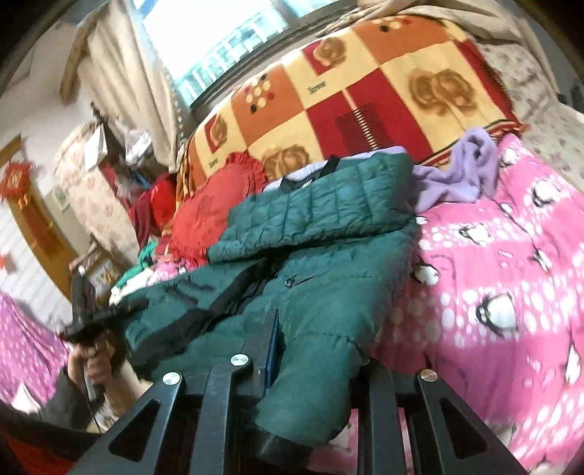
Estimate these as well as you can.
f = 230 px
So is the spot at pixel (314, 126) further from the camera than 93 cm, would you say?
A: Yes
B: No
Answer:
B
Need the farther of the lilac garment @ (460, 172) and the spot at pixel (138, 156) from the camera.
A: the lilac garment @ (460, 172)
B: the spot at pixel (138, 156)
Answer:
B
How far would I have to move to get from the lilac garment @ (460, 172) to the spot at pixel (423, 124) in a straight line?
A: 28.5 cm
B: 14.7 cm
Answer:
B
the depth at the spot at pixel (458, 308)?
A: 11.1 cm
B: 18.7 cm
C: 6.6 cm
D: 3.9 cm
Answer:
B
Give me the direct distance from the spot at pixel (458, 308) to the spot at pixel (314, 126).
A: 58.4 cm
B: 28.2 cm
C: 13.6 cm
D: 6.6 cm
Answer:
A
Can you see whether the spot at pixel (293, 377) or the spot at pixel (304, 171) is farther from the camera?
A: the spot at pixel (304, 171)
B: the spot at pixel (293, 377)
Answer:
A
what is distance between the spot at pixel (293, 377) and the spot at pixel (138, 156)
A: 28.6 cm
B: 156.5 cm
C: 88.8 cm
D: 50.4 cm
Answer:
B
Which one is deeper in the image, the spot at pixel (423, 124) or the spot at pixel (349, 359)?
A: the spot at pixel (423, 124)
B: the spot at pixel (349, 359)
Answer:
A
